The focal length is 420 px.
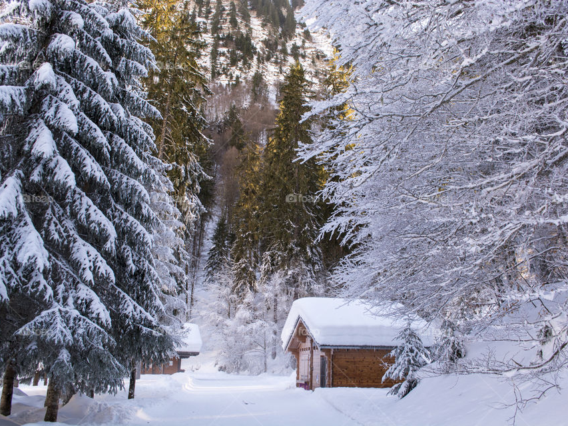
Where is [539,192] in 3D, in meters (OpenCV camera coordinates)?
(2.71, -0.22, 4.40)

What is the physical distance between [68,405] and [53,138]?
7655 mm

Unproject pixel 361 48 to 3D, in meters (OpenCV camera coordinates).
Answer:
(1.13, -2.42, 6.13)

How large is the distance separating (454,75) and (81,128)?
333 inches

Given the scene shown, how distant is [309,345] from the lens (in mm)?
21951

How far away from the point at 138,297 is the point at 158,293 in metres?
1.27

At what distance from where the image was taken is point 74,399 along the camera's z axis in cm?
1256

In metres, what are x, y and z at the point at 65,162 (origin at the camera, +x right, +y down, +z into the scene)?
(-4.69, -1.09, 9.05)

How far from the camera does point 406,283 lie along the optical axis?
693cm

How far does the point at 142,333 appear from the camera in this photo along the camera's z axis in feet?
35.4

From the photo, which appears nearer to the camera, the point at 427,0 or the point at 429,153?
the point at 427,0

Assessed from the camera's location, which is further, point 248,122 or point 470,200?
point 248,122

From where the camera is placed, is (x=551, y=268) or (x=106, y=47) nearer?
(x=551, y=268)

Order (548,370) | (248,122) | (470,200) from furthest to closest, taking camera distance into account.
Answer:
(248,122) > (470,200) > (548,370)

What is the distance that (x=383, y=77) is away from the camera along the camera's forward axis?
20.1ft

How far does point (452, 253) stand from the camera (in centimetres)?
602

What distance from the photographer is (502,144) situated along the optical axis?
5.58 metres

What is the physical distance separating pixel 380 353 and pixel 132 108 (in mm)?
14584

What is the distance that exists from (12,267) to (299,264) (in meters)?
22.9

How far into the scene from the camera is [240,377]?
1386 inches

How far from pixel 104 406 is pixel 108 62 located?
9.48 m

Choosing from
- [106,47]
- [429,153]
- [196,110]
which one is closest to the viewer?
[429,153]

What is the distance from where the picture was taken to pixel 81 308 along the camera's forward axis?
914cm
